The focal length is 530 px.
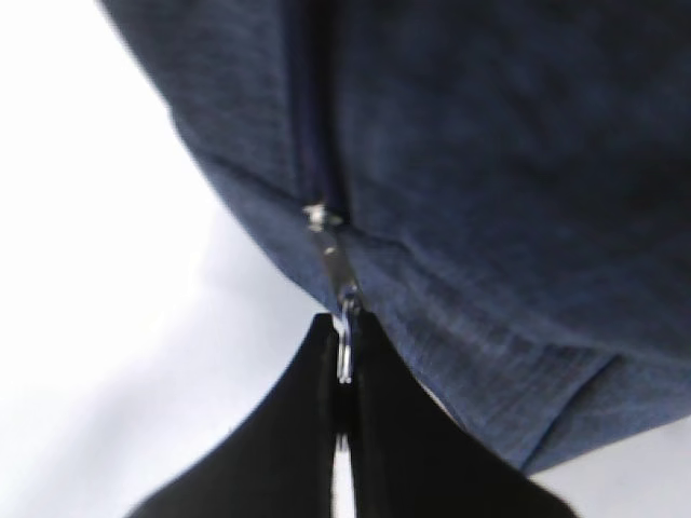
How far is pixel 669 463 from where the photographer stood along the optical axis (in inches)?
5.92

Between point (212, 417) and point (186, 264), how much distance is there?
6.4 centimetres

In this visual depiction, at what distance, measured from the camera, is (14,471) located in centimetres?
19.3

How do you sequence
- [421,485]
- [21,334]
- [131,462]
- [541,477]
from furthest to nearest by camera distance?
[21,334] → [131,462] → [541,477] → [421,485]

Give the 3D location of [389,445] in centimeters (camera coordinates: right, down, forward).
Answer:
(0.5, 2.7, 7.0)

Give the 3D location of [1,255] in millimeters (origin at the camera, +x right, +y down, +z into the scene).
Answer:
(-158, 7, 243)

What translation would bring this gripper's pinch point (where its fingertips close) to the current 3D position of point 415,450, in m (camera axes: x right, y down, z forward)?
(0.010, 0.002, -0.052)

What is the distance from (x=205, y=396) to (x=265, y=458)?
133mm

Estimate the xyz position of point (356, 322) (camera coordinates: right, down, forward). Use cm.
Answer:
(0.2, 1.8, 11.3)

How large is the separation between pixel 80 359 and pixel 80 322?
0.016m

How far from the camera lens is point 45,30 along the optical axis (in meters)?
0.322

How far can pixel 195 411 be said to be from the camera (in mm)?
188

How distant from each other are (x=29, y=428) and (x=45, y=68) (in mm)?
205

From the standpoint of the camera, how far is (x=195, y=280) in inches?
8.45

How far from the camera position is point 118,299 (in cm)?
21.8

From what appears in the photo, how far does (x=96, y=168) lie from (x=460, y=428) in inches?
9.27

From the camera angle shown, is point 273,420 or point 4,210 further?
point 4,210

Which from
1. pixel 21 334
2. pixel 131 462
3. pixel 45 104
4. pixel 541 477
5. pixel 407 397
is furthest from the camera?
pixel 45 104

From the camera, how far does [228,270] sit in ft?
0.700

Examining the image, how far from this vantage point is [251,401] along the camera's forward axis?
186mm

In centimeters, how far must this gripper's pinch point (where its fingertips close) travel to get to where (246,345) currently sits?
8.4

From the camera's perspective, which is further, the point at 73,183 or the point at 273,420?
the point at 73,183

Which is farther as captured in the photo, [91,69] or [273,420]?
[91,69]

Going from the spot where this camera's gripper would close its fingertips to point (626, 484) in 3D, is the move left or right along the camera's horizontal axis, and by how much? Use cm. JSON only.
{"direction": "right", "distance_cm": 8.0}

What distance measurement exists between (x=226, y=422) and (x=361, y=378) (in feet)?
0.365

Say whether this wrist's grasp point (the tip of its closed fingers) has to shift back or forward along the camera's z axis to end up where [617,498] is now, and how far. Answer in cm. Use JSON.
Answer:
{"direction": "forward", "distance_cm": 2.9}

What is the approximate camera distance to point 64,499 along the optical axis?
0.184 meters
